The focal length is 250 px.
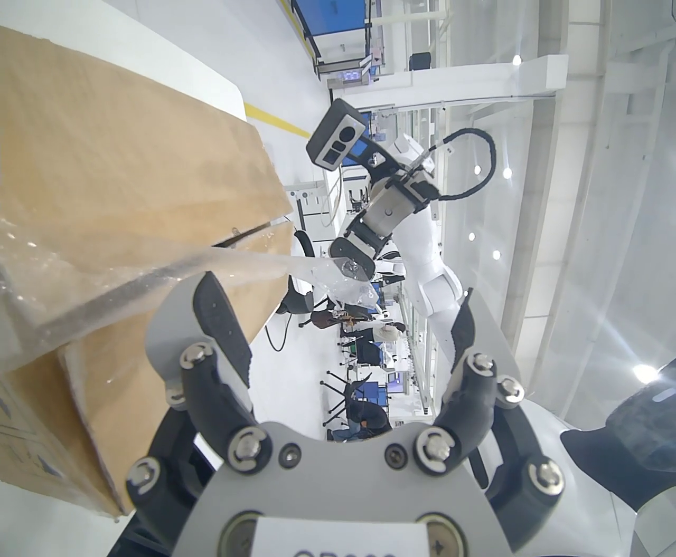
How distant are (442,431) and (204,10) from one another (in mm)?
2426

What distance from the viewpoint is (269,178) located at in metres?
0.319

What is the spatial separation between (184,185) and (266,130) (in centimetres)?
270.3

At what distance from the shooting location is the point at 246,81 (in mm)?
2032

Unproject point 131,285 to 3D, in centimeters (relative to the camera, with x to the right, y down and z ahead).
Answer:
(-9.9, 0.3, 11.3)

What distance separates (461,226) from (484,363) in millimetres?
6516

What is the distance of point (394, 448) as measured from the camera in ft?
0.200

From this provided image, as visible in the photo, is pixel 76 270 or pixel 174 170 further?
pixel 174 170

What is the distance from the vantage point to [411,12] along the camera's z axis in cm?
441.2

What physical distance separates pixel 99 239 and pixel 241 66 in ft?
8.571

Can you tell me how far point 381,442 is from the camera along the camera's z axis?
61 millimetres

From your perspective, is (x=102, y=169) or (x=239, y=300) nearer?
(x=102, y=169)

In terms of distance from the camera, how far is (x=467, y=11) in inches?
168.31

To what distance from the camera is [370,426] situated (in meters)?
3.742

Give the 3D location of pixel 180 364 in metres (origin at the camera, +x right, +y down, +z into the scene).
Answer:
(-0.052, 0.027, 0.078)

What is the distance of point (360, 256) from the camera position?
289 millimetres

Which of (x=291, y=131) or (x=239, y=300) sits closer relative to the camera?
(x=239, y=300)

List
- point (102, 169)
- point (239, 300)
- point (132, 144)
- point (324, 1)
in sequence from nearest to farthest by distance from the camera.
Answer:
point (102, 169) → point (132, 144) → point (239, 300) → point (324, 1)

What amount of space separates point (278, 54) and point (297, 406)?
397.6 cm

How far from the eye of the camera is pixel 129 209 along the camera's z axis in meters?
0.122

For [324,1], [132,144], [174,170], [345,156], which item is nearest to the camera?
[132,144]

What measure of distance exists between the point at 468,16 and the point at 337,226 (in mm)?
5715

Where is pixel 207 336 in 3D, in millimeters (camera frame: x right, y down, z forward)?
(-45, 19, 82)
